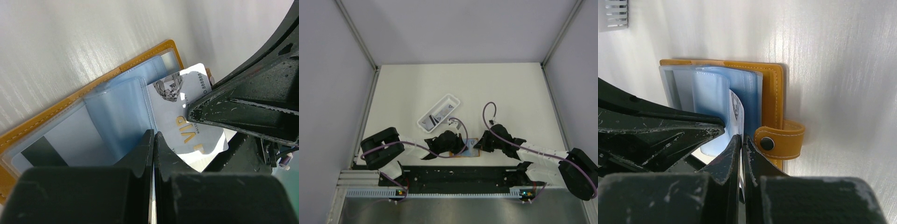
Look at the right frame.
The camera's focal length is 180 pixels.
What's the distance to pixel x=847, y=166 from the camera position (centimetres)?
11.7cm
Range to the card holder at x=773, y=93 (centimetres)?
12.8cm
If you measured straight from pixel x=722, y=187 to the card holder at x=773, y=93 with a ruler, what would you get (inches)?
3.7in
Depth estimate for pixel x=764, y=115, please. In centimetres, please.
14.1cm
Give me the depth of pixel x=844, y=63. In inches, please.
3.8in
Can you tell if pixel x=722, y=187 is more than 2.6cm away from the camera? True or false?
True
